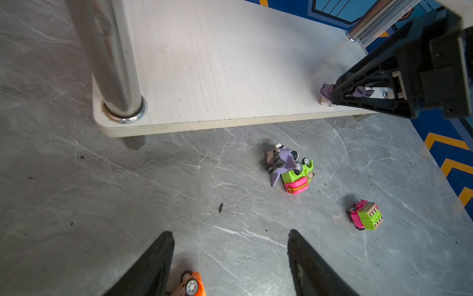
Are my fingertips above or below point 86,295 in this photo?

above

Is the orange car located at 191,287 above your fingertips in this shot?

no

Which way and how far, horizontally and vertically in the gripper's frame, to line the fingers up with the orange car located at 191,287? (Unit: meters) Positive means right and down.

(-0.032, 0.074)

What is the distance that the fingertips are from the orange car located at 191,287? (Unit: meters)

0.082

